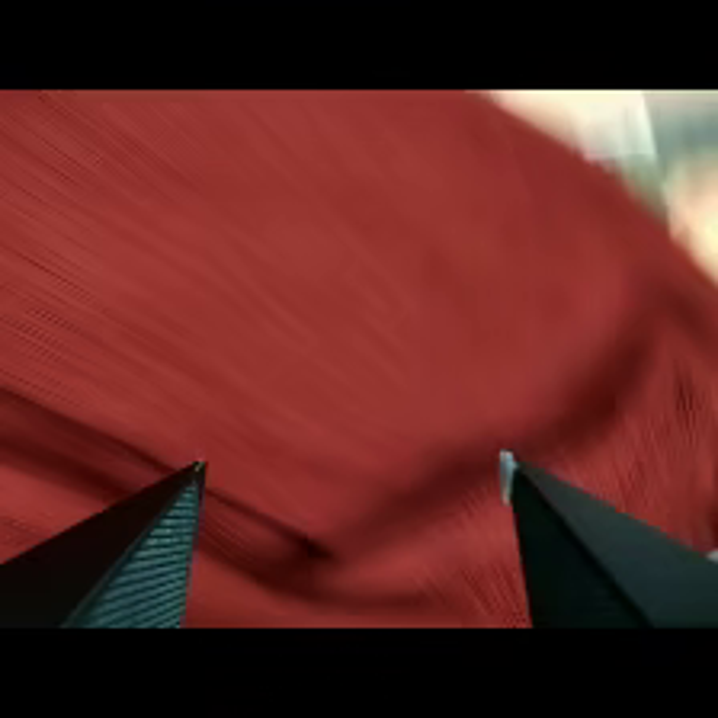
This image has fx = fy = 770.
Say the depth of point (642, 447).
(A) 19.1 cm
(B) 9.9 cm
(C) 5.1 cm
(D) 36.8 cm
(D)
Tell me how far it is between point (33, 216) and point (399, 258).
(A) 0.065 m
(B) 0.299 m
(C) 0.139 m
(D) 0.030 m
(C)
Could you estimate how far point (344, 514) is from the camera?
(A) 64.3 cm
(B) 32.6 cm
(B)
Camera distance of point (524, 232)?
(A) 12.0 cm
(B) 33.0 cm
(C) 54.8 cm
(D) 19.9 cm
(B)
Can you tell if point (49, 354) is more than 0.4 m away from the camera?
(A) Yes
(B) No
(B)
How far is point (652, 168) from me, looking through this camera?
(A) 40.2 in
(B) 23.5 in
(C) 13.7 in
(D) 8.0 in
(C)
